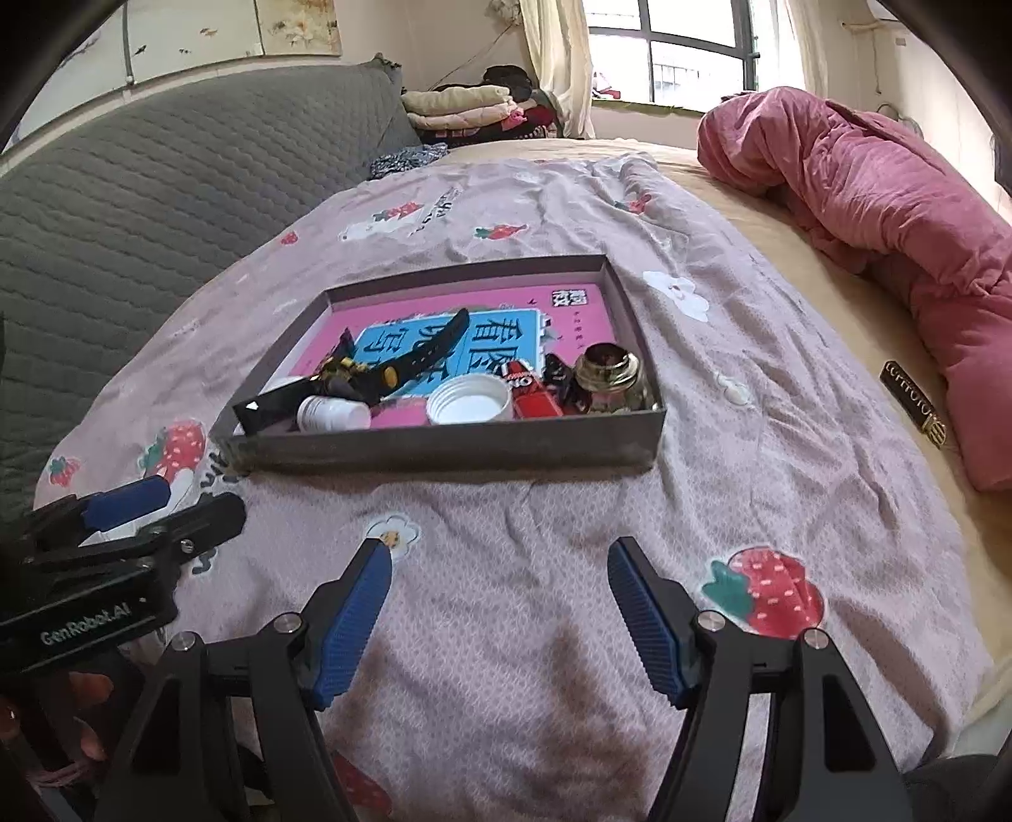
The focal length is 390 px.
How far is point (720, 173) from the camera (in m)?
0.692
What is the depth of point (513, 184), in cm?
63.2
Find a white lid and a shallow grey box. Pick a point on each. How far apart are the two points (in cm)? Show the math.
White lid: at (468, 398), depth ≈ 24.0 cm
Shallow grey box: at (617, 441), depth ≈ 19.7 cm
Offset in the image plane ≈ 8.5 cm
Depth offset = 24.0 - 19.7 = 4.3 cm
Total distance = √(offset in the image plane² + depth offset²) = √(8.5² + 4.3²) = 9.5 cm
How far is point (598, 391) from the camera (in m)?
0.210
